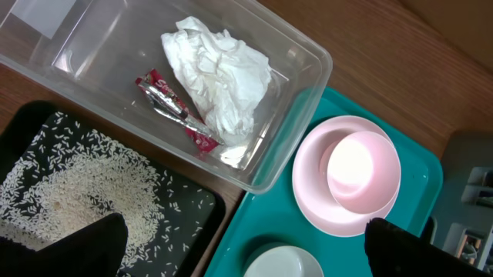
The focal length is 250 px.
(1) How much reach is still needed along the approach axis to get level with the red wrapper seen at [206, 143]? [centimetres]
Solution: 23.2
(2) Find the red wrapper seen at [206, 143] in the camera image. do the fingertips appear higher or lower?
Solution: lower
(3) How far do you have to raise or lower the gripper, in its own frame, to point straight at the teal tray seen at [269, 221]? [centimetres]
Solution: 20.6 down
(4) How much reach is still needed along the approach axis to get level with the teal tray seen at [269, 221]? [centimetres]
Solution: 21.3
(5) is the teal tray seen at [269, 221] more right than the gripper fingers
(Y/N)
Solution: Y
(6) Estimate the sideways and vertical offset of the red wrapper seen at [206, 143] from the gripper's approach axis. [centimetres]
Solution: 5.7 left and 8.3 down
